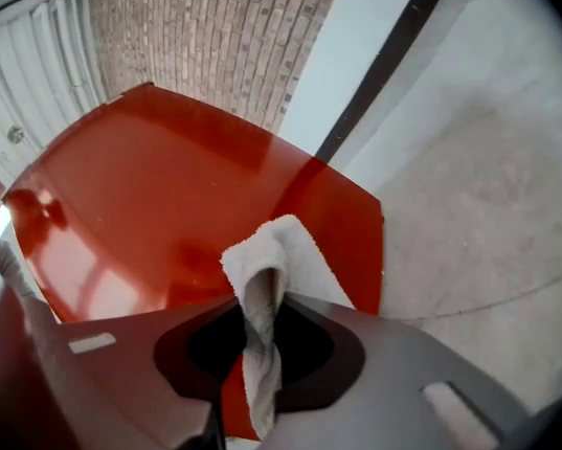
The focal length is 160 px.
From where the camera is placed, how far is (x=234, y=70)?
24.40 inches

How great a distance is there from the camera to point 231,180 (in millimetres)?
168

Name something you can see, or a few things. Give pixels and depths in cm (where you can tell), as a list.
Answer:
- box (163, 195): 13.3 cm
- cloth (272, 257)

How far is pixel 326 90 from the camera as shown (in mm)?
589

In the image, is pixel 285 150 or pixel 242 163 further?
pixel 285 150

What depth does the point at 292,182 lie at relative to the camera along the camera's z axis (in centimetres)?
20.0

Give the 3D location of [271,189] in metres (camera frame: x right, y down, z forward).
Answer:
(-0.011, -0.041, 0.183)

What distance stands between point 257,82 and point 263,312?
1.00 m

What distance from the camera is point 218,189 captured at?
15.8 cm

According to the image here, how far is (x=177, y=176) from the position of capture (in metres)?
0.15

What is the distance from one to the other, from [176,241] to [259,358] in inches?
4.59

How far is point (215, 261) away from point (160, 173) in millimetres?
116

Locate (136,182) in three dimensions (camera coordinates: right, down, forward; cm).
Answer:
(-15.4, -4.4, 12.6)

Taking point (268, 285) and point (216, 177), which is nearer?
point (268, 285)

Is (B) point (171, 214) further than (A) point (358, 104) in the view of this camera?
No

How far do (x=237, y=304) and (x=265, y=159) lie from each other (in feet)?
0.58

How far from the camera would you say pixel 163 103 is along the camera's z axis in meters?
0.18

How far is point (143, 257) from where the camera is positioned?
0.11m
